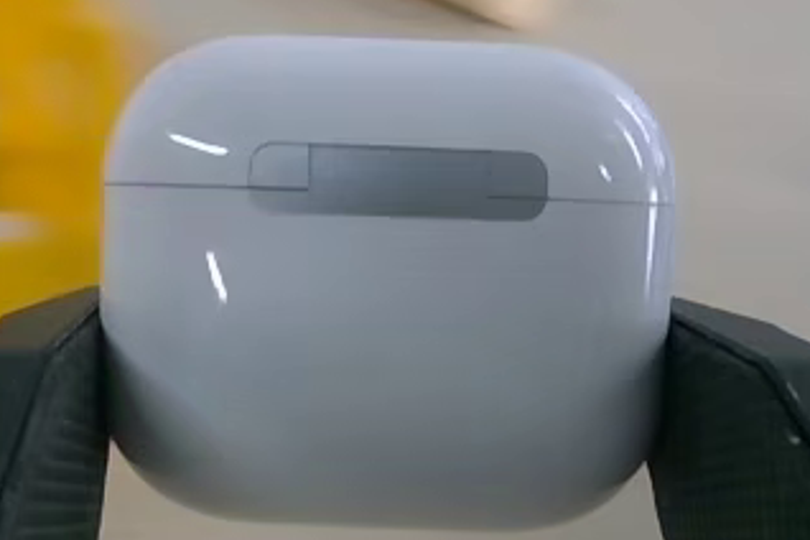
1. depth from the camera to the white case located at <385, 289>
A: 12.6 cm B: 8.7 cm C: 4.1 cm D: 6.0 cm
B
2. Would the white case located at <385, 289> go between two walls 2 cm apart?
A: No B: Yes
A
